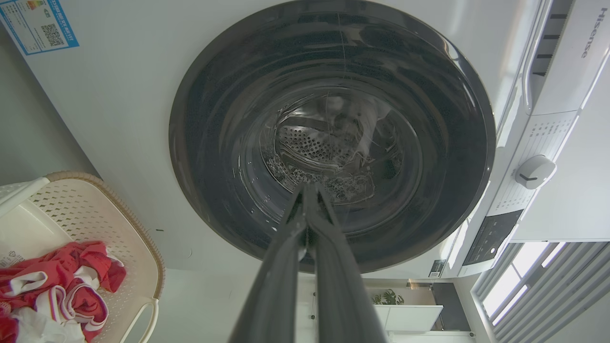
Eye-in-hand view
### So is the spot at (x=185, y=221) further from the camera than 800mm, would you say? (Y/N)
N

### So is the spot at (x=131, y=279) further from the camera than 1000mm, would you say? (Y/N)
N

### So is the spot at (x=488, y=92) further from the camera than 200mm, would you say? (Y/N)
Y

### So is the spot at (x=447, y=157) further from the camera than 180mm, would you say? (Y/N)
Y

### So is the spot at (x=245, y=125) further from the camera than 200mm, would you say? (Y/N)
Y

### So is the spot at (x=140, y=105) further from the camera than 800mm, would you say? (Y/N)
N

